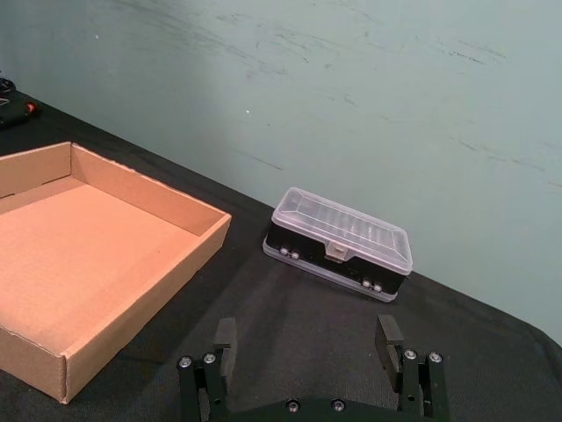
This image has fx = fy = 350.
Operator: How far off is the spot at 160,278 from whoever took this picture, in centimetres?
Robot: 23.9
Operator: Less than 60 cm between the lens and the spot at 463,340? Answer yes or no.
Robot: yes
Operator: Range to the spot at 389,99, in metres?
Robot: 0.619
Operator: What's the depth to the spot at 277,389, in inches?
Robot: 9.5
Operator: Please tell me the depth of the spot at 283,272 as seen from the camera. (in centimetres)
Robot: 35.9
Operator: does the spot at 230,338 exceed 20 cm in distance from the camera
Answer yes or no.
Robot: no
